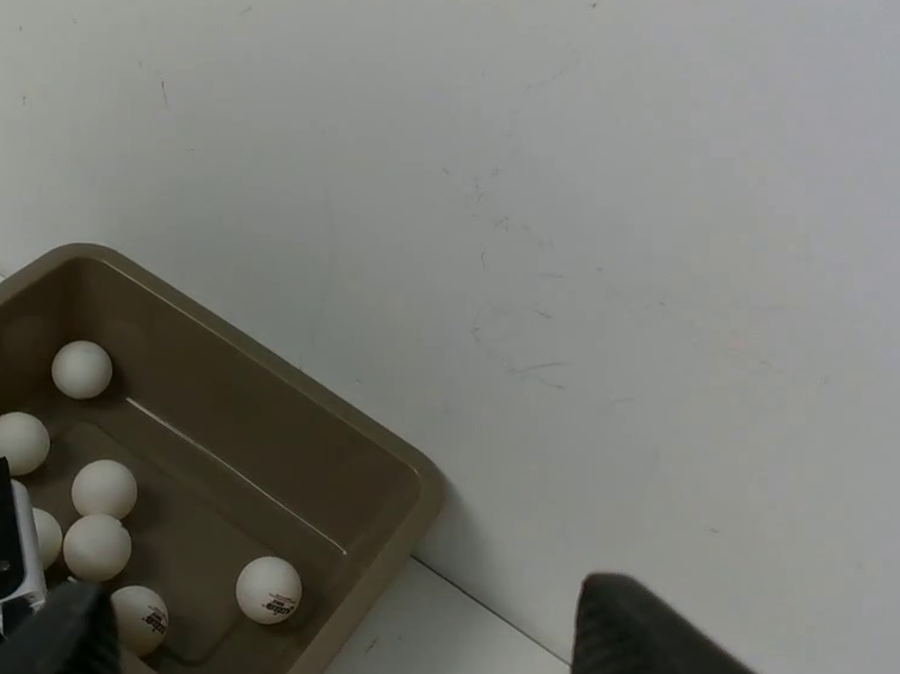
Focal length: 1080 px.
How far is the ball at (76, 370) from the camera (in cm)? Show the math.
True span: about 4.1 cm
Edges: (51, 370), (112, 370)
Apparent span = 112 - 51 = 61 px
Distance from the camera = focal length * true span / apparent span = 1080 * 4.1 / 61 = 72.6 cm
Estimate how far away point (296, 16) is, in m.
0.541
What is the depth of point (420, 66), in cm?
51.5
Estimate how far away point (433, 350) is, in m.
0.616
